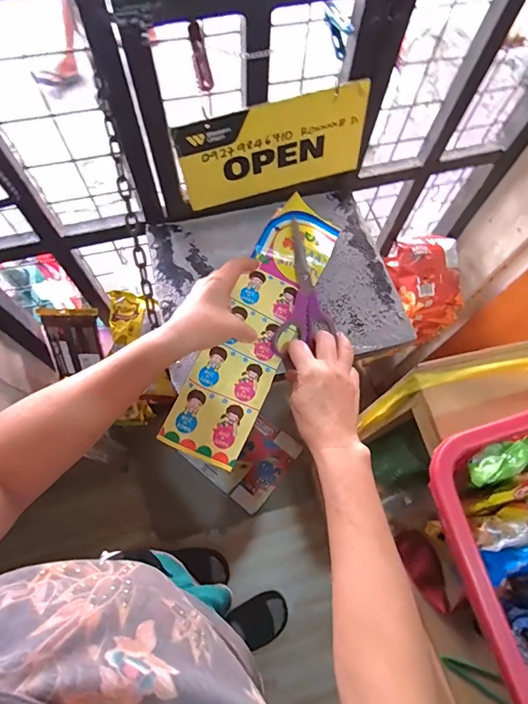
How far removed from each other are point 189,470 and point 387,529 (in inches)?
40.61

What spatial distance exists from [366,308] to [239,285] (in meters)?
0.163

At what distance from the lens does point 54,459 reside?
357 millimetres

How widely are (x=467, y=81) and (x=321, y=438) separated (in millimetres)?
471

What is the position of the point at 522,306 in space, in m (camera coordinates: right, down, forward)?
(0.436, -0.077, 0.669)

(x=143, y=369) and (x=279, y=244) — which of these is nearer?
(x=143, y=369)

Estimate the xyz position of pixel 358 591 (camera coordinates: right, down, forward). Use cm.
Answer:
(7.4, 18.7, 31.1)

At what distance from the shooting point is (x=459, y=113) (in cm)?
52.6

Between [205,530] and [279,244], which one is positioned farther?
[205,530]

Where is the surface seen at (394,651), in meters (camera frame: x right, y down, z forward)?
(0.092, 0.211, 0.279)

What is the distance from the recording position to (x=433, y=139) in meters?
0.561

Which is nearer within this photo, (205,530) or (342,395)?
(342,395)

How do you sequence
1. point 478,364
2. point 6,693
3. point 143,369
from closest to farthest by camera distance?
point 6,693 → point 143,369 → point 478,364

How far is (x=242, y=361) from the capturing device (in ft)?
1.516

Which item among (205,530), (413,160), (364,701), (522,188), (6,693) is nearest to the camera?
(6,693)

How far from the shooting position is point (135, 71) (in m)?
0.370

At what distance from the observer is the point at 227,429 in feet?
1.398

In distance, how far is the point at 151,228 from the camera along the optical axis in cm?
54.1

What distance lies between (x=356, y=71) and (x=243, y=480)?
1.129 m

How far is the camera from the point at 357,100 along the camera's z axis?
454 millimetres

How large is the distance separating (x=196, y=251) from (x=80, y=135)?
0.179 m

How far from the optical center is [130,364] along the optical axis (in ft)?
1.206

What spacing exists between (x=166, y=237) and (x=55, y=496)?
1.026 metres
